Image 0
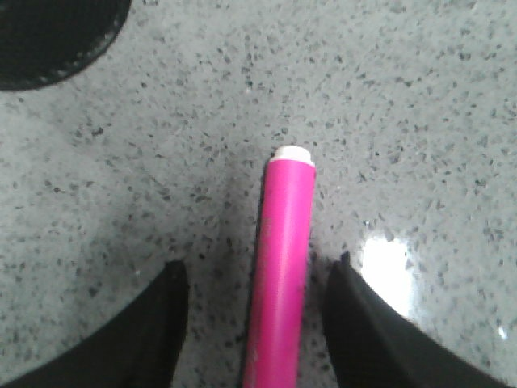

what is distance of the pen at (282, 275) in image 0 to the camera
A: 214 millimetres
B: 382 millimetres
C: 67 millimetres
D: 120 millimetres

D

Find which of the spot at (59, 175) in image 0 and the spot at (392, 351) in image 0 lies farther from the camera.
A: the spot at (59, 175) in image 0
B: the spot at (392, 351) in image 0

A

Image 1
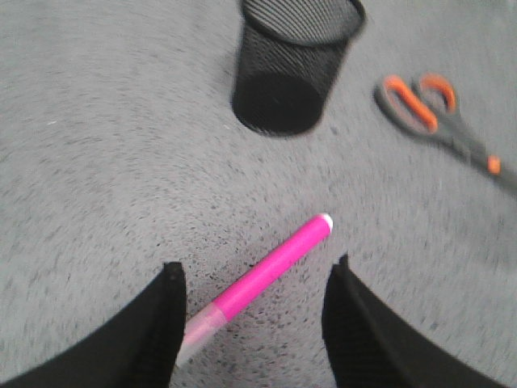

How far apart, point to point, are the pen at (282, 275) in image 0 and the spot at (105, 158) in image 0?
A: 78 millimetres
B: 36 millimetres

A

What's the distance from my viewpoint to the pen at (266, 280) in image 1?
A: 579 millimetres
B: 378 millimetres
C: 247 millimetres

C

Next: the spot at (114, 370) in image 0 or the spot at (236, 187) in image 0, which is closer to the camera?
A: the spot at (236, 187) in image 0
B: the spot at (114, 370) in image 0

B

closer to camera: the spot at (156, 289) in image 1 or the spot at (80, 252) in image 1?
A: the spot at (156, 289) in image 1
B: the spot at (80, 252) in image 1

A

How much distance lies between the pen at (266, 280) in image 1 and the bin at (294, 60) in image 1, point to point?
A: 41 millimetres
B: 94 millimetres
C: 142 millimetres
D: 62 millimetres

C

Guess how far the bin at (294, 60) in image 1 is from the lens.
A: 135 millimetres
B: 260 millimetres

B

